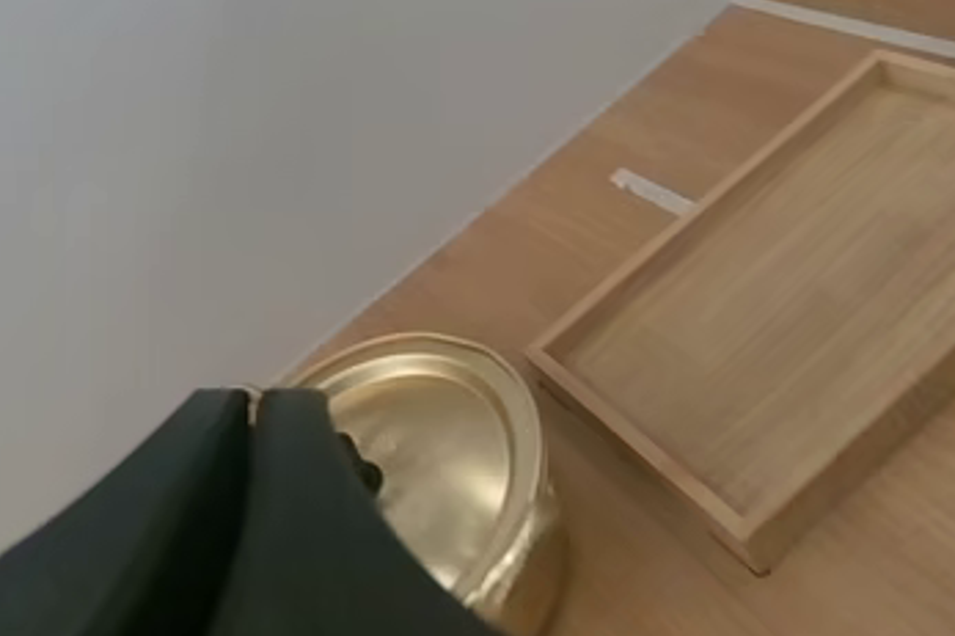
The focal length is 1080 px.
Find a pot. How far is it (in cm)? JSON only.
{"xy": [436, 466], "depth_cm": 44.6}
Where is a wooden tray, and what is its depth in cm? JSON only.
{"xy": [862, 287], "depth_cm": 48.9}
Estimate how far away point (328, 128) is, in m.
0.622
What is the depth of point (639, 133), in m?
0.668
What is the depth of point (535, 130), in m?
0.691
